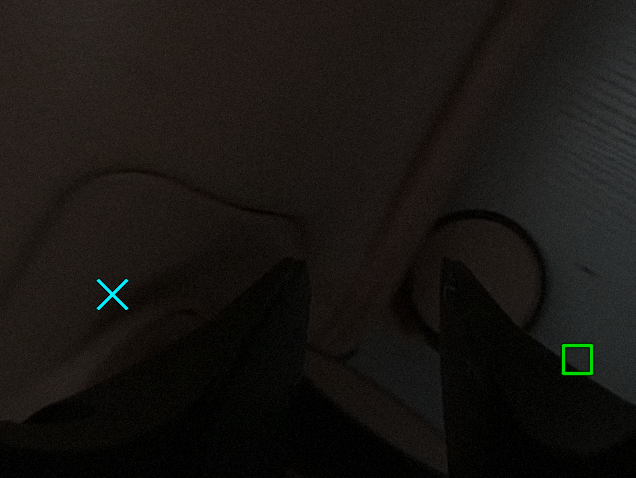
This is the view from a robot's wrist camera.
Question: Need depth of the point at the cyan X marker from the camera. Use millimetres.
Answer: 133 millimeters

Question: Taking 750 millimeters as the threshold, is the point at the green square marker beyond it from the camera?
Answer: no

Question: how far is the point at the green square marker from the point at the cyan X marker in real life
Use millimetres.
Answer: 227 millimeters

